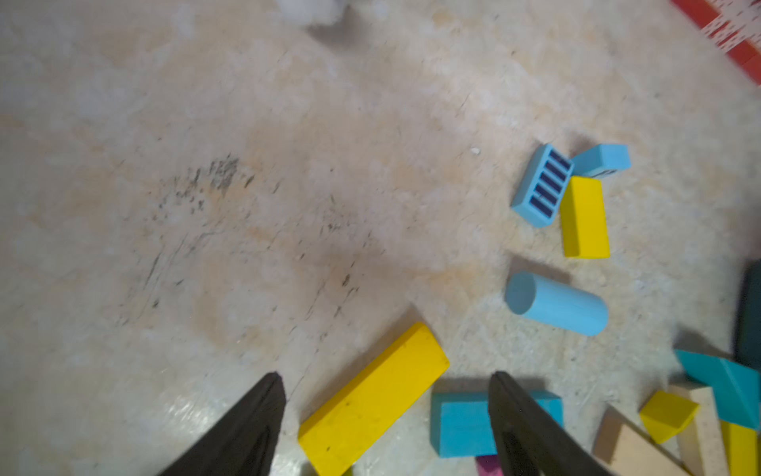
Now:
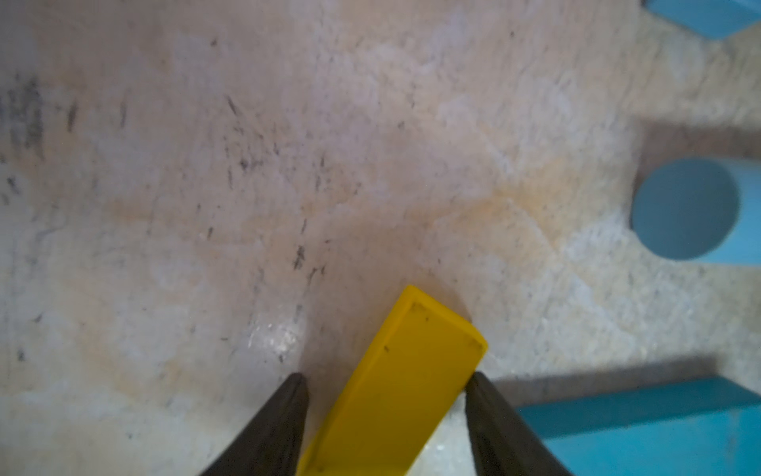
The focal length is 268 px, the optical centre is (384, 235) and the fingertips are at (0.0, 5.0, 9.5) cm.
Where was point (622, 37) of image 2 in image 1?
[503, 216]
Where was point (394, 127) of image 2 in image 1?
[405, 228]
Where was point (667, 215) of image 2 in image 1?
[516, 294]
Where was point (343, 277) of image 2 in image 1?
[366, 295]
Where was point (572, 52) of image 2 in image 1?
[483, 217]
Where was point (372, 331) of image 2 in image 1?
[376, 330]
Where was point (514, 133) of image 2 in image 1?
[457, 244]
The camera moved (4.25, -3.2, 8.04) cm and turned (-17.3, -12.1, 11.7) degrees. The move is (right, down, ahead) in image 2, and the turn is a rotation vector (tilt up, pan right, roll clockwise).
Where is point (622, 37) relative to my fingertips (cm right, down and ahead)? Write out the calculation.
In image 1: (503, 216)
Lens distortion: small, but non-square pixels can throw off triangulation
Estimated depth: about 8.8 cm
Right of the camera: about 7.9 cm
Down from the camera: about -6.2 cm
From the fingertips = (right, down, depth) - fingertips = (7.9, -6.2, 8.8) - (0.0, 5.0, 9.5) = (7.9, -11.2, -0.7) cm
Would the fingertips close on that exact spot? no
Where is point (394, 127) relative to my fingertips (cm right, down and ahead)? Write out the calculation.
In image 1: (405, 228)
Lens distortion: small
Corrected for the turn = (405, 228) rotated by (17.3, 12.1, -11.7) degrees = (456, 131)
Shift in x = 456 - 394 = 62 px
Pixels from centre = 456 - 384 = 72 px
Depth = (focal length * move right - pixels from centre * move ahead) / shift = (268 * 4.25 - 72 * 8.04) / 62 = (1139 - 578.88) / 62 = 560.12 / 62 = 9.0 cm
Right of the camera: about 0.3 cm
Down from the camera: about -3.4 cm
From the fingertips = (right, down, depth) - fingertips = (0.3, -3.4, 9.0) - (0.0, 5.0, 9.5) = (0.3, -8.4, -0.5) cm
Would the fingertips close on that exact spot? no
